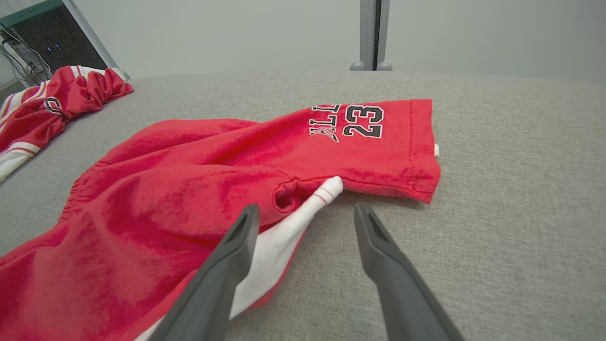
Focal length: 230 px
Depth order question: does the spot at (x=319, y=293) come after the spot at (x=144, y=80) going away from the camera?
No.
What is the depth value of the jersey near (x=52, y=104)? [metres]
The depth of the jersey near (x=52, y=104) is 0.337 metres.
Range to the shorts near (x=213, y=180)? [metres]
The camera's distance to the shorts near (x=213, y=180) comes out to 0.127 metres.
